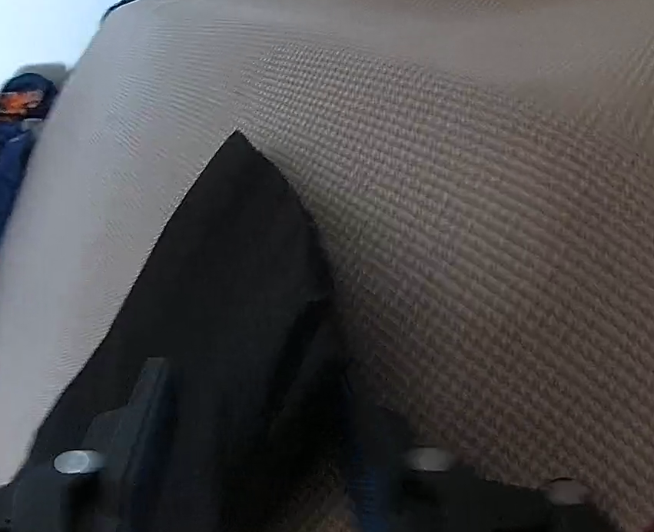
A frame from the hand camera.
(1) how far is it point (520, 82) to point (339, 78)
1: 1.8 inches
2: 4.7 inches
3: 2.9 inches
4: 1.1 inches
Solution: 3
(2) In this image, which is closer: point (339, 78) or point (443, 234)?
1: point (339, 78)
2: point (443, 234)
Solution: 2
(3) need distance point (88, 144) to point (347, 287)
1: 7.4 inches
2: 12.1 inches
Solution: 2
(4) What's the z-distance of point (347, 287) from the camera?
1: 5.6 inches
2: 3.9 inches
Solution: 1
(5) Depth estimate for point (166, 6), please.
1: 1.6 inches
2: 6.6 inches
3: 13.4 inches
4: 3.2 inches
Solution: 3
